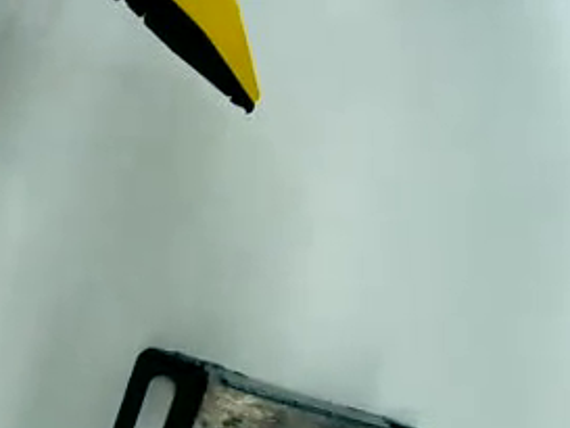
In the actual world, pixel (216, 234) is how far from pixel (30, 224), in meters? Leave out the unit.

0.088

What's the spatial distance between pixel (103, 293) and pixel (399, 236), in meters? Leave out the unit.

0.142

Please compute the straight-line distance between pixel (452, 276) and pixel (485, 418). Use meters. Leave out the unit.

0.077

